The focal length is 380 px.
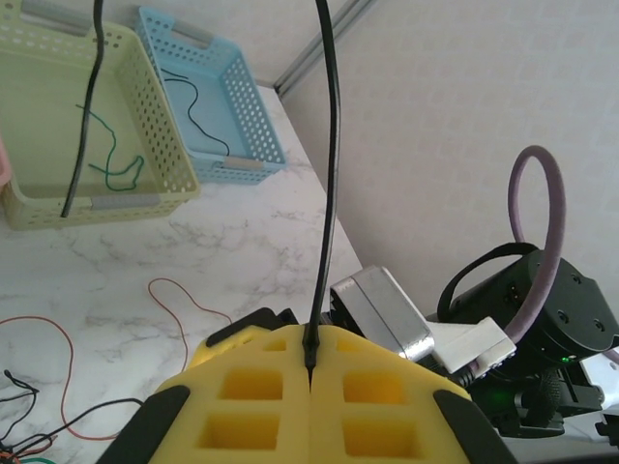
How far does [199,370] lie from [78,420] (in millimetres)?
402

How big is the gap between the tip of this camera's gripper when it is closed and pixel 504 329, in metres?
0.139

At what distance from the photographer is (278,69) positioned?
0.935 meters

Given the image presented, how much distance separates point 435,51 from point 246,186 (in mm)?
467

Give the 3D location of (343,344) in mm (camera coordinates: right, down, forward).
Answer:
(8, 24, 81)

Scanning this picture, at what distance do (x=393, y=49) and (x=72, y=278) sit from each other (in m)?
0.741

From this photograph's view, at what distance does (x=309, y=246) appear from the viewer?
0.747m

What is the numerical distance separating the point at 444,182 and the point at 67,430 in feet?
2.373

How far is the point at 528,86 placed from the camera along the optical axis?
661 mm

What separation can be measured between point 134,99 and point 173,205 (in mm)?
197

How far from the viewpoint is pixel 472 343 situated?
0.492ft

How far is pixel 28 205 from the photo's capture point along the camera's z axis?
0.358m

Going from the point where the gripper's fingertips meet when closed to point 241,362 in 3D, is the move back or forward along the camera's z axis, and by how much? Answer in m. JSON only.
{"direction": "back", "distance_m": 0.023}

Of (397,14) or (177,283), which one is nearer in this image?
(177,283)

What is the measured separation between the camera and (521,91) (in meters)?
0.670

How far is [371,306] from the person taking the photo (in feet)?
0.484

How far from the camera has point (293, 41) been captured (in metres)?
0.866

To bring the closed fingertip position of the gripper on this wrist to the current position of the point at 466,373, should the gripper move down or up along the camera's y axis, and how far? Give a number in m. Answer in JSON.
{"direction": "down", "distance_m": 0.028}

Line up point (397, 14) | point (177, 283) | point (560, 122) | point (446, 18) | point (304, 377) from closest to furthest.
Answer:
point (304, 377), point (177, 283), point (560, 122), point (446, 18), point (397, 14)

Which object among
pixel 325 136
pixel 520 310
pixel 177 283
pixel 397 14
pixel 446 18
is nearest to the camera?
pixel 520 310

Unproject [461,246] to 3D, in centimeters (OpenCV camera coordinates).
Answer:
(31.5, 3.2, 76.9)

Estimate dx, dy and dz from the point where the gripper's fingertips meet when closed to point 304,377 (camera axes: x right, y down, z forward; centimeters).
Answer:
(-0.2, -0.3, -2.7)

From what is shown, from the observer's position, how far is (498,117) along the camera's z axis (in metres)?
0.698

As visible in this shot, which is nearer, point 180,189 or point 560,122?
point 180,189

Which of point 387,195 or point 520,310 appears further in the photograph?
point 387,195

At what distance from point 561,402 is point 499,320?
109 millimetres

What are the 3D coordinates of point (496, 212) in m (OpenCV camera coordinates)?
(0.363, -0.037, 0.720)
